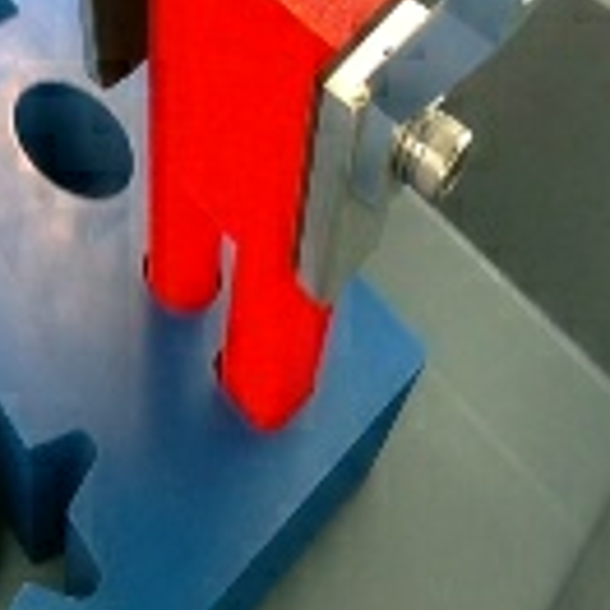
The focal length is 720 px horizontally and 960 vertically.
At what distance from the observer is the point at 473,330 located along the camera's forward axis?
29.5cm

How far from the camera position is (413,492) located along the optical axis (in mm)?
252

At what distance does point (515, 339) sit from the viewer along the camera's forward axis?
298mm

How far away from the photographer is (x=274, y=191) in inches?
5.39

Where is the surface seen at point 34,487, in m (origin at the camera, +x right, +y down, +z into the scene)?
(-0.069, 0.035, 0.176)

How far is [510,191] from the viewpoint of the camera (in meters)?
0.301

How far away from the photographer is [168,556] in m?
0.163

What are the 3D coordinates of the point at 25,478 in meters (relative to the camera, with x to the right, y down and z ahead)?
(-0.070, 0.033, 0.174)

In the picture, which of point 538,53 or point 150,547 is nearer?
point 150,547

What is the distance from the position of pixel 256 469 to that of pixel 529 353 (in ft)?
0.502

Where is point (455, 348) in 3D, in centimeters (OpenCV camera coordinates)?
(5.6, 1.2, 28.8)

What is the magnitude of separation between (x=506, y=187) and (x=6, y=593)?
218mm

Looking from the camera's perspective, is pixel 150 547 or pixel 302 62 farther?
pixel 150 547

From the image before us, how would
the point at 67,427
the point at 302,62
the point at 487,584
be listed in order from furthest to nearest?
1. the point at 487,584
2. the point at 67,427
3. the point at 302,62

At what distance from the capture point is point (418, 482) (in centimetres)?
25.4

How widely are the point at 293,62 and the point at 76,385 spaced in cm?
9.2

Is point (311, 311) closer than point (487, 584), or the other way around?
point (311, 311)

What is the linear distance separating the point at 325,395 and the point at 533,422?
0.114m

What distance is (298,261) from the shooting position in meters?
0.137

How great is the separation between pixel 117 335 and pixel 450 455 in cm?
12.9

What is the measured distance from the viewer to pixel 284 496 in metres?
0.180

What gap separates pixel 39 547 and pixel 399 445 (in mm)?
125

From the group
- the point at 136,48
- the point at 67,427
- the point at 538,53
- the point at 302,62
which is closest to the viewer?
the point at 302,62
